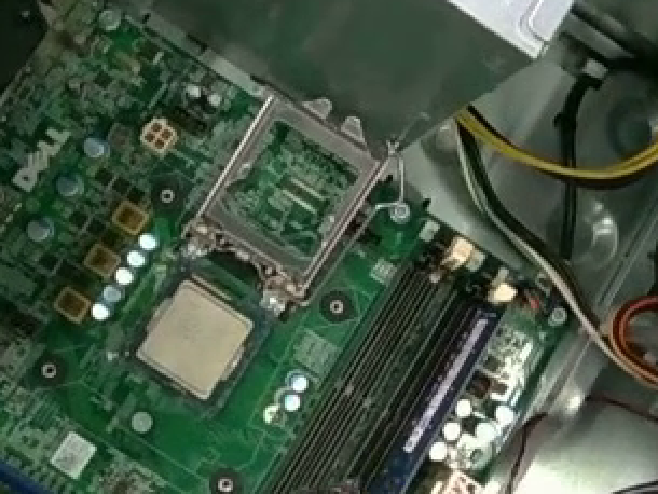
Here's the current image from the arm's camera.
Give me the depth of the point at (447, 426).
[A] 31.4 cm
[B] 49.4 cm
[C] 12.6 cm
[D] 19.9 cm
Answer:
A
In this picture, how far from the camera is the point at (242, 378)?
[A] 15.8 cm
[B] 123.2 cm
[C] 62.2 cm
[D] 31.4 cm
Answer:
D
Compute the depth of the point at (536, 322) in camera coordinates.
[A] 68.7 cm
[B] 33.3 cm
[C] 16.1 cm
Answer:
B
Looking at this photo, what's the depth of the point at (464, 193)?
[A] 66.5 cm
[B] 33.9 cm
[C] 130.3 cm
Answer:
B
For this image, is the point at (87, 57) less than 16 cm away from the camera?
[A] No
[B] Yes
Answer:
A
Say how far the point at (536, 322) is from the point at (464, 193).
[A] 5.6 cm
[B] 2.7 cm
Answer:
A
